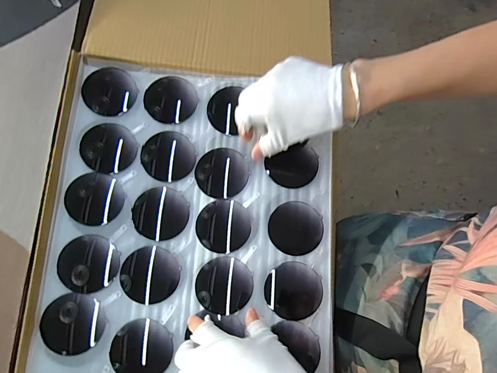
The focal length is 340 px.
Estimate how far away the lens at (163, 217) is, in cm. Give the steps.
Endpoints: (131, 213), (189, 213)
Physical size ≈ 6.8 cm
Size in pixels = 189 - 131 = 58 px
Distance = focal length · physical size / size in pixels = 340 · 6.8 / 58 = 39.9 cm
